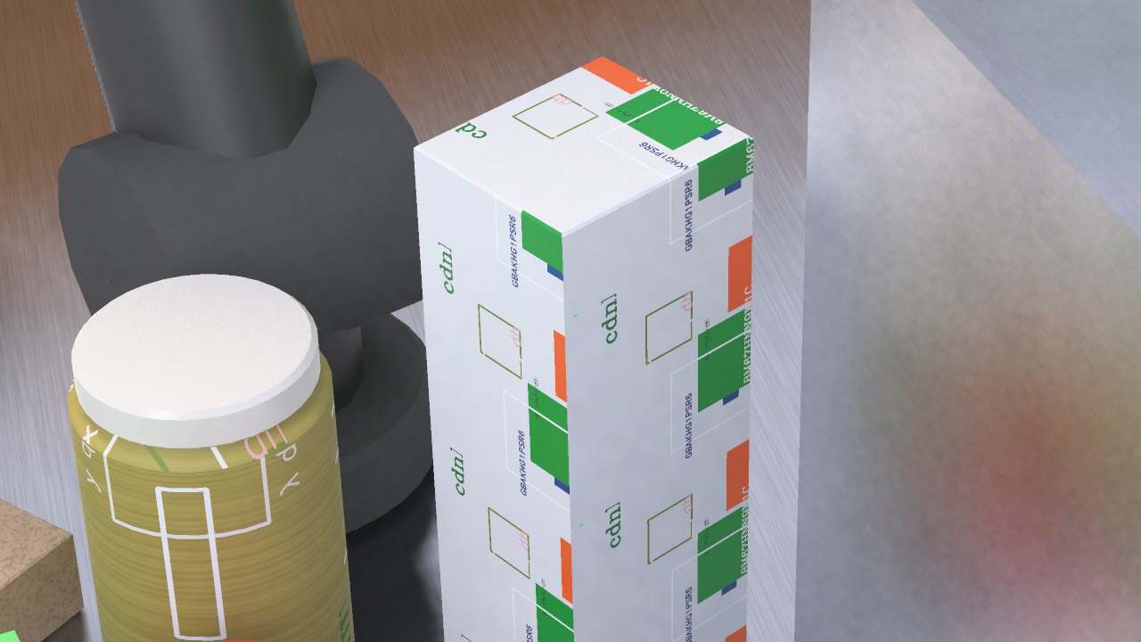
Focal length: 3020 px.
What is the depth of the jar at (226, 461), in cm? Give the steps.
True span ≈ 8.4 cm
Endpoints: (78, 475), (338, 452)
Span in pixels = √((338 - 78)² + (475 - 452)²) = 261 px
Distance from the camera = focal length · true span / span in pixels = 3020 · 8.4 / 261 = 97.2 cm
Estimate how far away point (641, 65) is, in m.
1.37
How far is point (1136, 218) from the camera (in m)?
0.64
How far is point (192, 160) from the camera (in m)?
1.04
